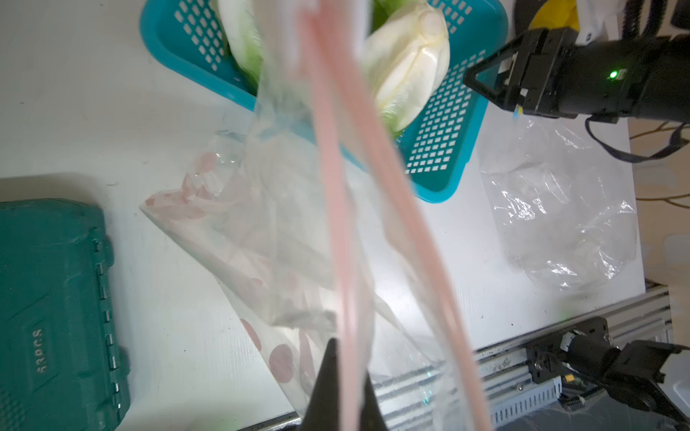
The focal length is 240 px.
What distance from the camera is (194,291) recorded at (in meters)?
0.310

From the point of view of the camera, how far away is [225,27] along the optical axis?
233 mm

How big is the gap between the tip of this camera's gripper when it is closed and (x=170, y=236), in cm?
28.7

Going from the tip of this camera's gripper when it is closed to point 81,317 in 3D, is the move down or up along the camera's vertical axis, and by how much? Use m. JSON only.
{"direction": "down", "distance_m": 0.047}

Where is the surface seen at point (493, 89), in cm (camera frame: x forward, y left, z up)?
(27.6, -17.2, 13.5)

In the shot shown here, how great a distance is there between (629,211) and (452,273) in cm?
44.3

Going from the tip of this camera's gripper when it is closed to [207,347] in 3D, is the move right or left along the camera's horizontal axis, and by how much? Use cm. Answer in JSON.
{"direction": "left", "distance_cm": 17.7}

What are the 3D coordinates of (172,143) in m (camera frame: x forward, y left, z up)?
(0.305, 0.219, 0.086)

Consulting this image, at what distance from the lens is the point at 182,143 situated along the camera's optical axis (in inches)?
12.15

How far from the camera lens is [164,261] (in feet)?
0.991

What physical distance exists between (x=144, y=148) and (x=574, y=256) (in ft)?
2.410

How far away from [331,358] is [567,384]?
0.620 meters

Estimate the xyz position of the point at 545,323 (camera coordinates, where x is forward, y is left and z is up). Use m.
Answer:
(0.450, -0.379, -0.190)

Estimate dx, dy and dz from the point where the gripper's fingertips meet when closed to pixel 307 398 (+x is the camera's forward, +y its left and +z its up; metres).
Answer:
(0.197, 0.044, -0.159)

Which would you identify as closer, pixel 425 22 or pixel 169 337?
pixel 425 22

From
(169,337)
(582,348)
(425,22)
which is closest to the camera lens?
(425,22)

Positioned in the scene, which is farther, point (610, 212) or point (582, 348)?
point (610, 212)

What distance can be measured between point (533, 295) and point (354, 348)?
51.0cm

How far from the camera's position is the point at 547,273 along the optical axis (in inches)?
17.79

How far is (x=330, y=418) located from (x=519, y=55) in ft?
1.068

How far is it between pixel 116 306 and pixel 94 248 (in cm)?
7.6

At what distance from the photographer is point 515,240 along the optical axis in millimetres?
435

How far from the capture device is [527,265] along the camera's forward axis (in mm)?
441

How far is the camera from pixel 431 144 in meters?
0.357

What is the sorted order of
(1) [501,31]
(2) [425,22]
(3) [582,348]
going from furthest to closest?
(3) [582,348], (1) [501,31], (2) [425,22]

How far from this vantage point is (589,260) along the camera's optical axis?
0.478 m

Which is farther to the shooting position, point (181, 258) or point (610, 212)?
point (610, 212)
